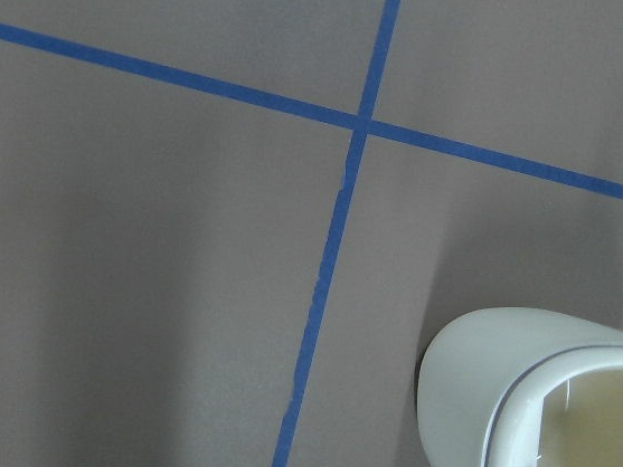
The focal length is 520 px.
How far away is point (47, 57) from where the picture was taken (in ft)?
1.077

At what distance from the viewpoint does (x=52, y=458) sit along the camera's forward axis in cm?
34.3

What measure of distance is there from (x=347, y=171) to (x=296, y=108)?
2.13 inches

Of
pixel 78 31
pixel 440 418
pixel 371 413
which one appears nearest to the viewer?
pixel 440 418

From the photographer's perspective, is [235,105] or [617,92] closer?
[235,105]

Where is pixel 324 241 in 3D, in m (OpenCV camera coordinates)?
(0.009, 0.006, 0.354)

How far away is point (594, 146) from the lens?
0.370 m

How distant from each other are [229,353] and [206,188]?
0.371ft

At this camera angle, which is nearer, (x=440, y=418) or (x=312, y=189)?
(x=440, y=418)

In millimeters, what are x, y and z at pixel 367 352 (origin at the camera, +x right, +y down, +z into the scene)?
(39, 83, 361)

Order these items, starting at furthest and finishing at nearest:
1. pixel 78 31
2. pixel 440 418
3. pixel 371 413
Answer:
pixel 371 413
pixel 78 31
pixel 440 418

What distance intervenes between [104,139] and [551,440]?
1.219ft

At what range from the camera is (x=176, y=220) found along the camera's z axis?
342mm

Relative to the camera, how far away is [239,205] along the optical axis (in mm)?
346

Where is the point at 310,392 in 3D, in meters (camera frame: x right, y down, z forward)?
(-0.001, 0.110, 0.359)

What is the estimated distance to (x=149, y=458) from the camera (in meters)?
0.350

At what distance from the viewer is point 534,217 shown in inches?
14.48

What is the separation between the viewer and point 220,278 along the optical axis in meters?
0.348

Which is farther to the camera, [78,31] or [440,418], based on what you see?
[78,31]

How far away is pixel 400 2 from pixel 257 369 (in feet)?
0.878

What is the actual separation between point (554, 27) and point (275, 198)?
22.8 cm

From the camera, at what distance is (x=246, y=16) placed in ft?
1.114

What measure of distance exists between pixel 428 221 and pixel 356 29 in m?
0.140
